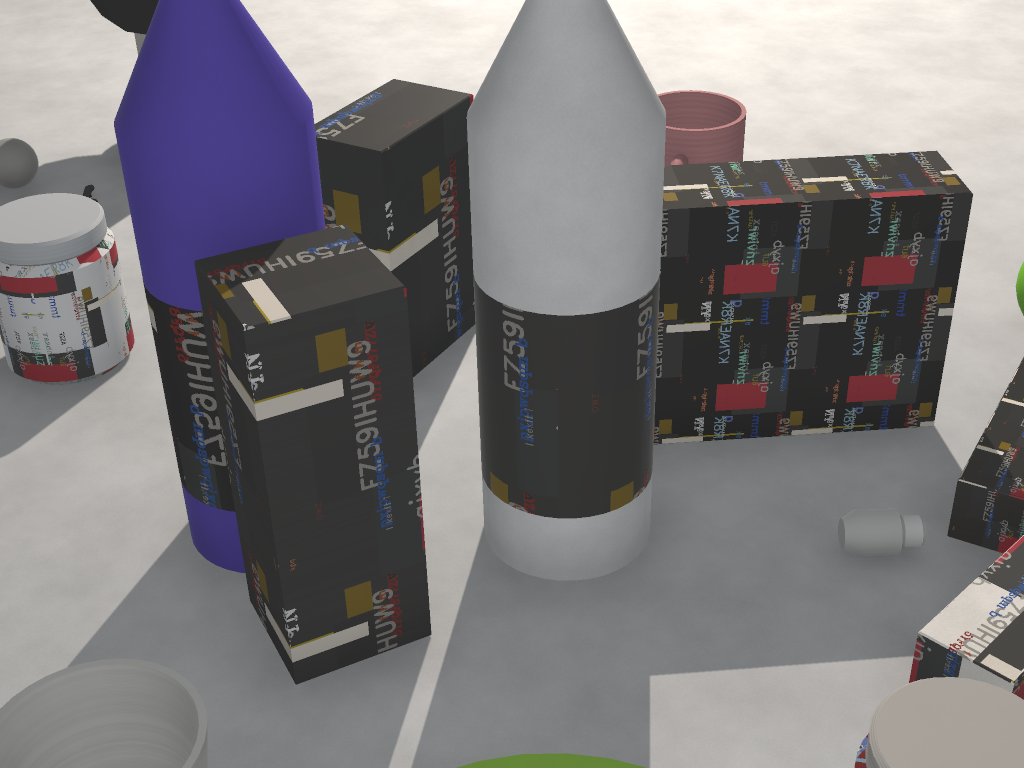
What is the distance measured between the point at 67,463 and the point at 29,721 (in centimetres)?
29.7

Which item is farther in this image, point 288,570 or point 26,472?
point 26,472

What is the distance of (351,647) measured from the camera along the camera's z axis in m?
0.655

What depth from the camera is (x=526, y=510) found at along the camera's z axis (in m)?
0.691

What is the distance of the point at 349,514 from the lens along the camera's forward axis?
61.6 centimetres

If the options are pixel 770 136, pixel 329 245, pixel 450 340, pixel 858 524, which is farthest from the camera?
pixel 770 136

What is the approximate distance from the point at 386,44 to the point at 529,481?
2.680 feet

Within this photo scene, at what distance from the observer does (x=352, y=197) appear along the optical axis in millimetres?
802

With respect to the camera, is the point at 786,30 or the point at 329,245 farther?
the point at 786,30

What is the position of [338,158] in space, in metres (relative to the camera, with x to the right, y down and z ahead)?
(-0.098, -0.128, 0.793)

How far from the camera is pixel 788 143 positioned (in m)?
1.162

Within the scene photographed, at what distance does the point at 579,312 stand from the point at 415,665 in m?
0.185

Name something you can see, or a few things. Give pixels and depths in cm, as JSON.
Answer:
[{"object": "jar", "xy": [61, 290], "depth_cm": 83.5}]

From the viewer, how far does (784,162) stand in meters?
0.771

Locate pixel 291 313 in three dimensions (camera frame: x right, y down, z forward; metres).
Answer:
(-0.087, -0.028, 0.555)

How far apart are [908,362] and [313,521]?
0.365 meters

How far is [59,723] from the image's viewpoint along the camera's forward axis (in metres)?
0.538

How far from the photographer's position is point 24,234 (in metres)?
0.830
